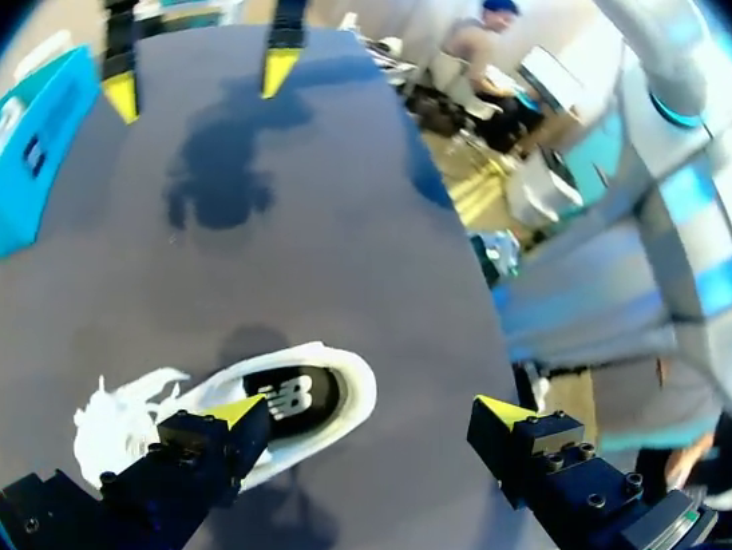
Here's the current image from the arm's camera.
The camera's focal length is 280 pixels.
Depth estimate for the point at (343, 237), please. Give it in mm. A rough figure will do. 333 mm
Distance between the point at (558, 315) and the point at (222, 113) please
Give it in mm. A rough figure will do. 759 mm
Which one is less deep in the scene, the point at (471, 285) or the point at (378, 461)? the point at (378, 461)
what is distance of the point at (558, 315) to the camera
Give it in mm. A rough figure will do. 526 mm
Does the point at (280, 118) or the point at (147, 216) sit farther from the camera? the point at (280, 118)
